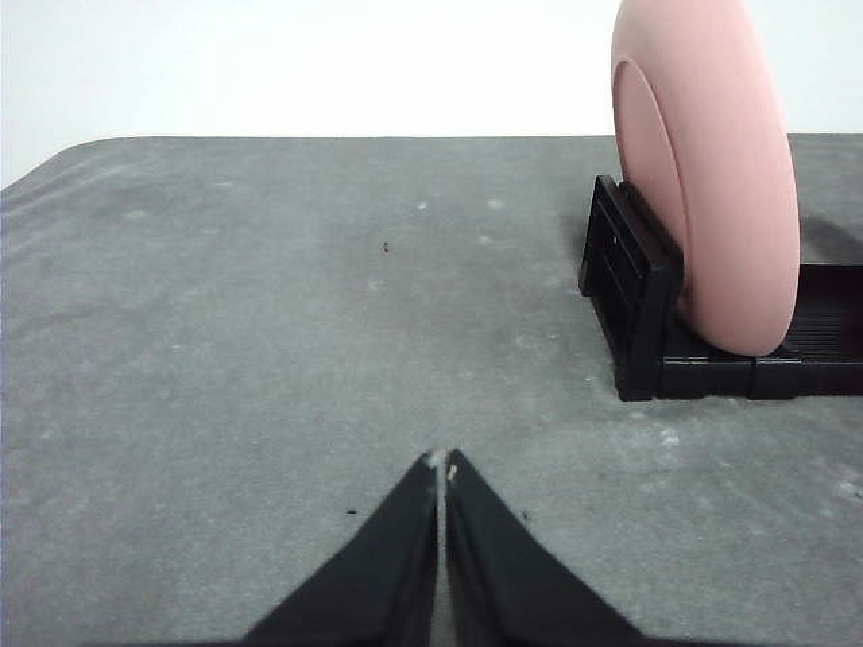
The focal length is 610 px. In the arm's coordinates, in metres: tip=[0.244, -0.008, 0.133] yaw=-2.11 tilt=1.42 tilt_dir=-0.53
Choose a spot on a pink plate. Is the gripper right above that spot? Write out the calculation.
Pink plate: at (703, 142)
Going straight down, the gripper lands: below the image
Error right in the image ≈ 0.097 m
Error up in the image ≈ 0.142 m
Image right, in the arm's axes = (cos(yaw), sin(yaw)) = (cos(-2.11), sin(-2.11)) = (-0.513, -0.858)
Image up, in the arm's axes = (-sin(yaw), cos(yaw)) = (0.858, -0.513)
Move = error right × image right + error up × image up = 0.097 × (-0.513, -0.858) + 0.142 × (0.858, -0.513) = (0.072, -0.156) m
Goal = tip + move = (0.244, -0.008) + (0.072, -0.156) = (0.316, -0.164) m
Length of the move = √(0.072² + (-0.156)²) = 0.172 m
Lined up (within 0.02 m)? 0.172 ≥ 0.02, so no
